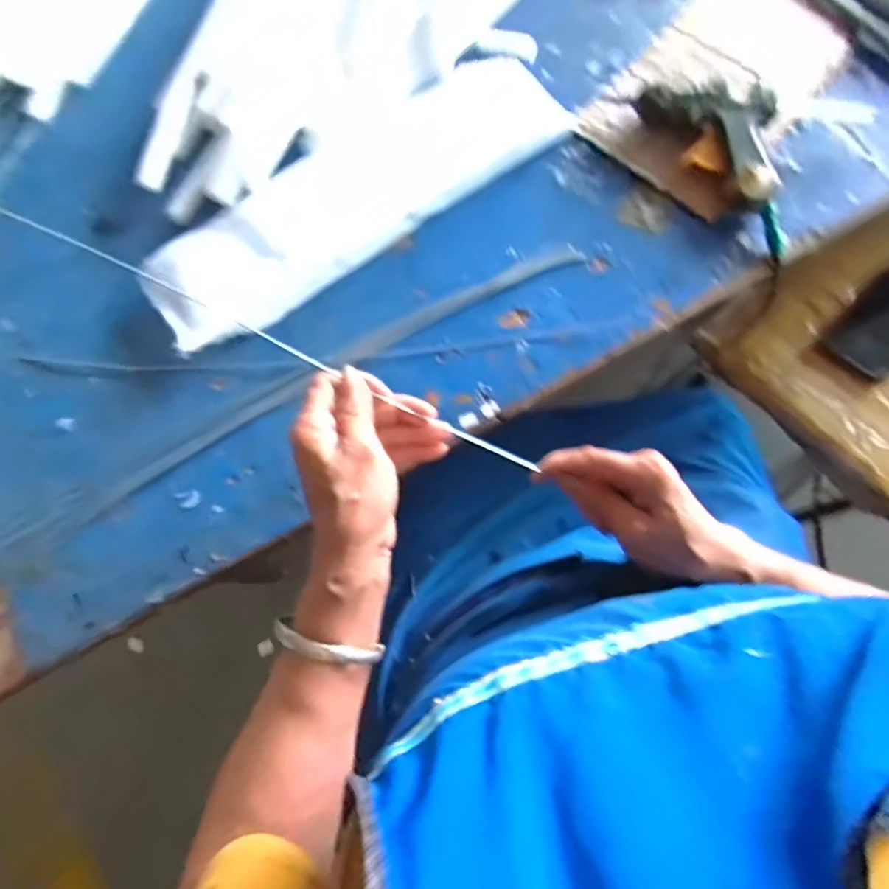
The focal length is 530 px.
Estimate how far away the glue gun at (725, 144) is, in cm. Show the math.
Edge pixels: (647, 85), (772, 199)
Real size ≈ 13.9 cm
Size in pixels = √((772 − 647)² + (199 − 85)²) = 169 px
Depth = focal length × real size / size in pixels = 530 × 13.9 / 169 = 43.6 cm
